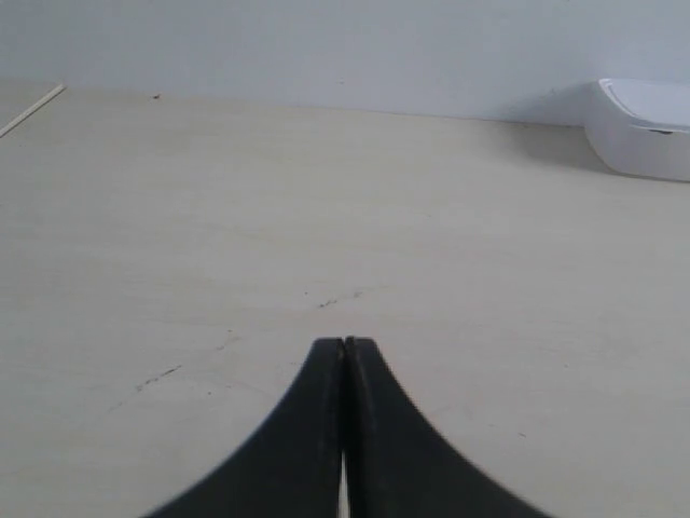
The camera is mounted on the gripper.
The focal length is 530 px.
How far is point [174, 133] from where the picture was taken? A rough figure will do. Tell me briefly.

It's roughly 59 centimeters from the lens.

Locate the container and estimate the distance from the camera (centimeters).

[646, 133], 53 centimeters

